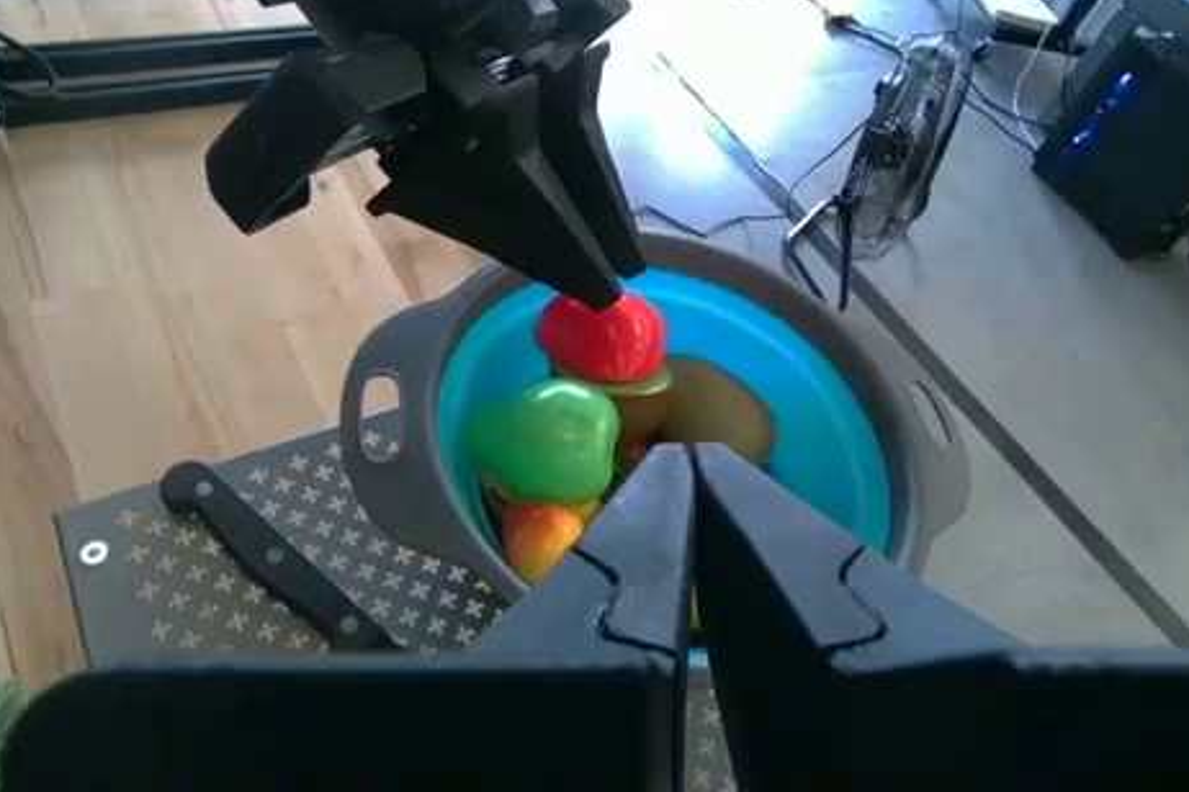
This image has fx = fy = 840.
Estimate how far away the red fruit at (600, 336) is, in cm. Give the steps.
Physical span: about 5.3 cm
Edge pixels: (536, 336), (665, 336)
Apparent span = 665 - 536 = 129 px
Depth = focal length * physical span / apparent span = 840 * 5.3 / 129 = 34.5 cm
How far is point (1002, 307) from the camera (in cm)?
226.1
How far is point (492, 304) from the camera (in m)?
0.339
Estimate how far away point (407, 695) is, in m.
0.034
